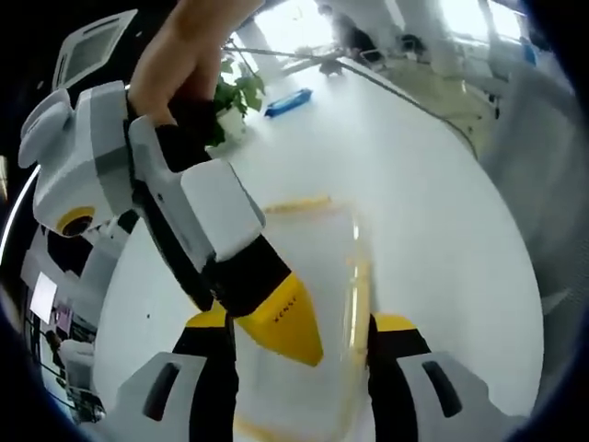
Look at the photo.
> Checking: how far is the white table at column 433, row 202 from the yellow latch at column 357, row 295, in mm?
134
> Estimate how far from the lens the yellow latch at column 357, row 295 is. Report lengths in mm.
166
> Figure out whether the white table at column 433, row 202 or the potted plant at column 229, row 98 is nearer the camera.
white table
